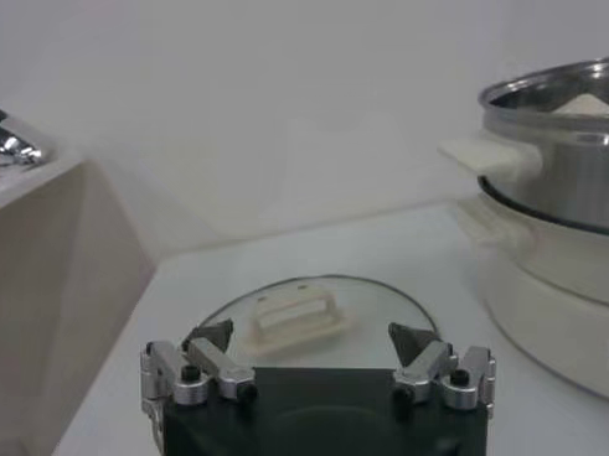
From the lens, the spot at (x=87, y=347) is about 783 millimeters away.
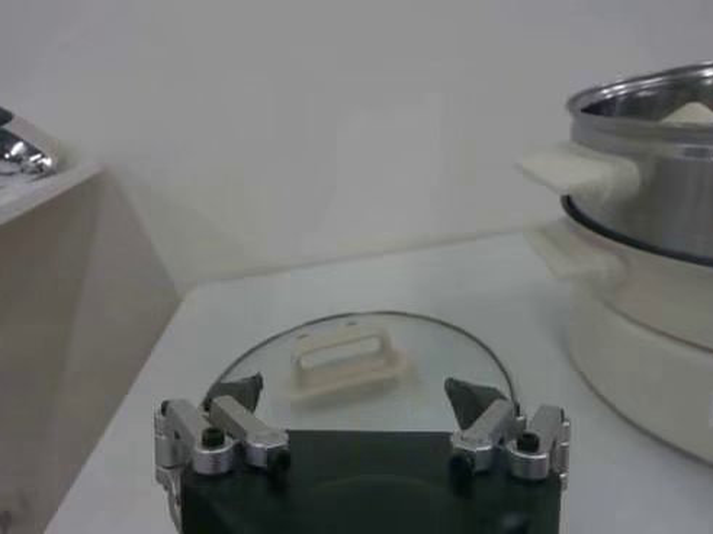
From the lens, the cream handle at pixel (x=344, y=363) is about 416 millimeters away.
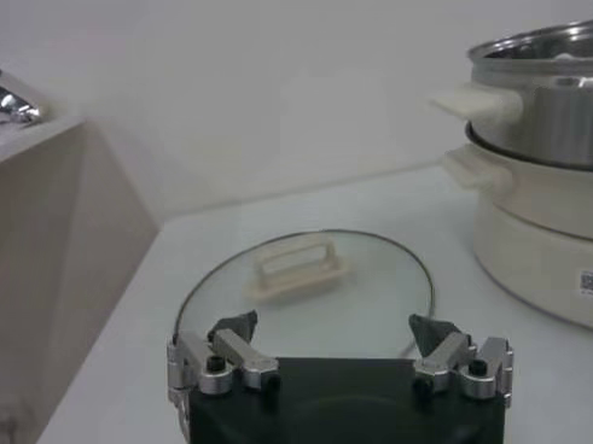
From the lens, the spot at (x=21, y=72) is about 612 millimeters away.
